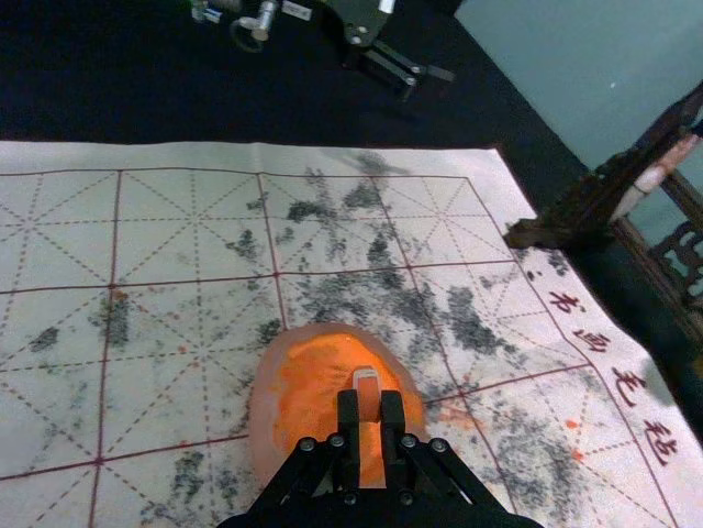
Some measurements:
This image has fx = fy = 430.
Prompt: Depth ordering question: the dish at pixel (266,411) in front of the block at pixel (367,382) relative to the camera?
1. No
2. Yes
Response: 1. No

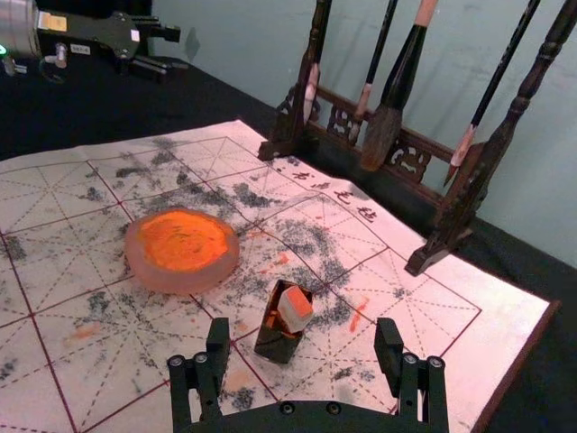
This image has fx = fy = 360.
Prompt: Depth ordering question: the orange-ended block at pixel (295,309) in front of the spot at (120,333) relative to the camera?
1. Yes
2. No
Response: 1. Yes

